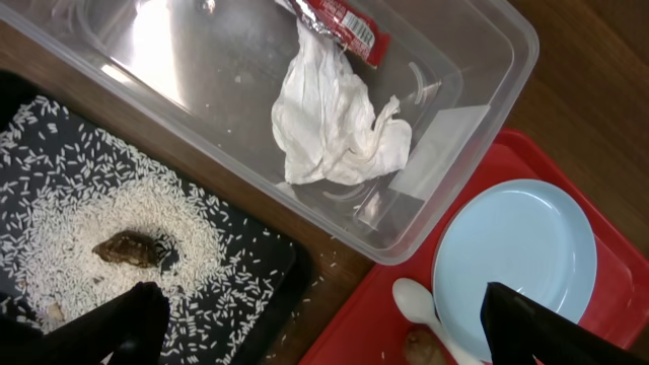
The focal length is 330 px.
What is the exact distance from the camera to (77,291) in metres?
0.265

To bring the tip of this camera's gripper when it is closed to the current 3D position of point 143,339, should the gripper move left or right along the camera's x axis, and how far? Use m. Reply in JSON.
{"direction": "left", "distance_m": 0.046}

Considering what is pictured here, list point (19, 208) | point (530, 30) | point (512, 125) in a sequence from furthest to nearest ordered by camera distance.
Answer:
point (512, 125), point (19, 208), point (530, 30)

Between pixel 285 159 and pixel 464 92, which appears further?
pixel 464 92

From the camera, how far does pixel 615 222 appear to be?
367 millimetres

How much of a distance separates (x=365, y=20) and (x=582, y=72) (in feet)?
0.828

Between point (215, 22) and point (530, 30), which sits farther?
point (215, 22)

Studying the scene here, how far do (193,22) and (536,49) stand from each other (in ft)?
0.838

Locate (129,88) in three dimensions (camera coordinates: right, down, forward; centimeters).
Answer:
(-15.3, -7.5, 25.6)

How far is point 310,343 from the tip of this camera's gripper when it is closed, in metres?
0.245

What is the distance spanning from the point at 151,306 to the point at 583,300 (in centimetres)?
41.5

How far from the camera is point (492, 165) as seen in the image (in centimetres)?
33.0

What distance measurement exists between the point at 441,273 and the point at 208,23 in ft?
1.009

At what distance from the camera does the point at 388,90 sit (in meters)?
0.300

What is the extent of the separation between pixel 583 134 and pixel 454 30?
0.698 feet

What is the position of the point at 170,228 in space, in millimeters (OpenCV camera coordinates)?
(-129, 38, 274)

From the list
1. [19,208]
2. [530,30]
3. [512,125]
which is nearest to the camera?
[530,30]

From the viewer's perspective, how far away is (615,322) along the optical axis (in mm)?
373

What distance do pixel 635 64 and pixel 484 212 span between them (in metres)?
0.243

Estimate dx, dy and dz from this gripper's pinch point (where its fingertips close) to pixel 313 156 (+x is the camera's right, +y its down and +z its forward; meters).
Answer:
(-0.008, -0.056, 0.180)

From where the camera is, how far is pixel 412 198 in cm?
24.1

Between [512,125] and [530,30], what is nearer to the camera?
[530,30]

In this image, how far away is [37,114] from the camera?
251mm

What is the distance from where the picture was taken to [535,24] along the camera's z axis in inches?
13.00

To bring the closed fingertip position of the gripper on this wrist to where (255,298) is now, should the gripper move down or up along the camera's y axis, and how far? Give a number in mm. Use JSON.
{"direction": "down", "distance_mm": 69}

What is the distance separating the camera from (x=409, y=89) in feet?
0.995

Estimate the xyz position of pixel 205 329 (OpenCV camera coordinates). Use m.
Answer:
(-0.105, 0.127, 0.287)
